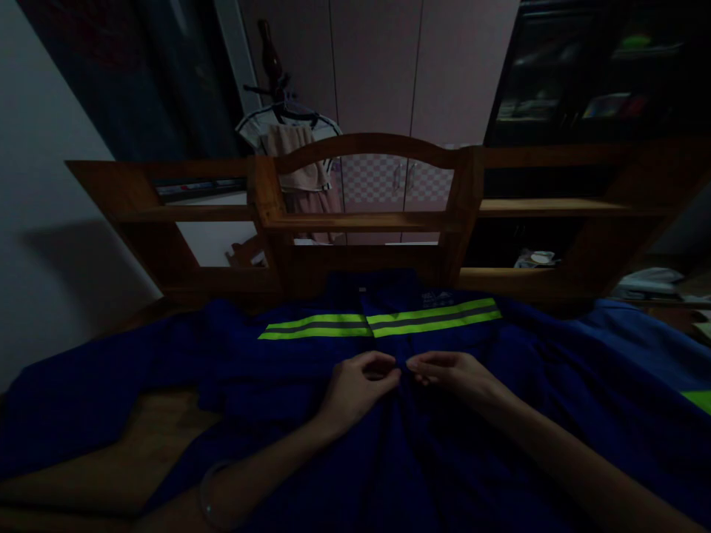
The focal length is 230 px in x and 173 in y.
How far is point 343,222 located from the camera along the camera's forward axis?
428 mm

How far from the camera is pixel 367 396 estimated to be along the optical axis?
268 millimetres

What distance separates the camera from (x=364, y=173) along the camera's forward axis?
4.772ft

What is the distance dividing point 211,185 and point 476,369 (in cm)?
131.0

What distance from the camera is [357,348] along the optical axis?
1.268 feet

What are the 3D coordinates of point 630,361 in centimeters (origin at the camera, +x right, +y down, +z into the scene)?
(37.6, 17.2, 31.5)

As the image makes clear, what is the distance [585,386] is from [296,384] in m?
0.369

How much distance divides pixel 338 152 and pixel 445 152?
192 millimetres

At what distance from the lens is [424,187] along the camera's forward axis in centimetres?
148.2

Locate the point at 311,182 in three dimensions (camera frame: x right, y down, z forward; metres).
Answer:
(-0.239, -0.601, 1.234)

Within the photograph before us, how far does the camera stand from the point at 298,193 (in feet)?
4.268

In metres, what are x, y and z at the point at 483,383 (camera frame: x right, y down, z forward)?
(0.143, 0.174, 0.257)

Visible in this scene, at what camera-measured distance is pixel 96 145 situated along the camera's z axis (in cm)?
53.5

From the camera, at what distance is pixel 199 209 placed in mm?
493

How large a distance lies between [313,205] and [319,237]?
257 mm

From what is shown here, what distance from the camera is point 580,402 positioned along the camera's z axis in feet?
0.902

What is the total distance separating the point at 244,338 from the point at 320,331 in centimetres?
13.9
